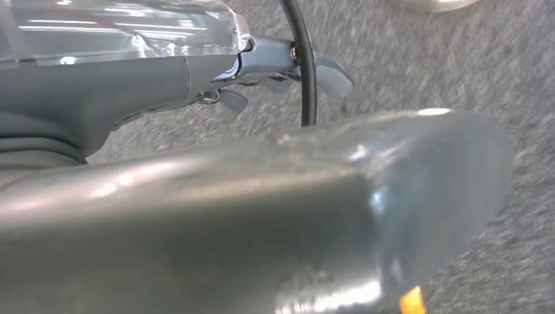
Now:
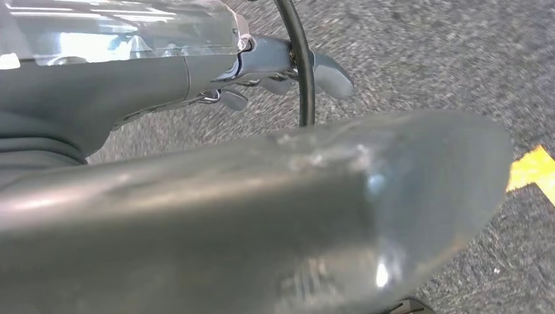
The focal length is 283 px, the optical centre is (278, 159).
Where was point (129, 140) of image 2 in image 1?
[117, 149]
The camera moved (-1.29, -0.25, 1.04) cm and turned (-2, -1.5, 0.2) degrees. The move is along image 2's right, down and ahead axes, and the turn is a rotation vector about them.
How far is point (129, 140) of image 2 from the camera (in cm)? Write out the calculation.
In image 1: (117, 149)
Lens distortion: small
Corrected for the turn = (117, 149) rotated by (2, 1.5, -0.2) degrees = (126, 140)
Shift in x = 126 - 129 = -3 px, too small to triangulate
Depth ~ 96.1 cm
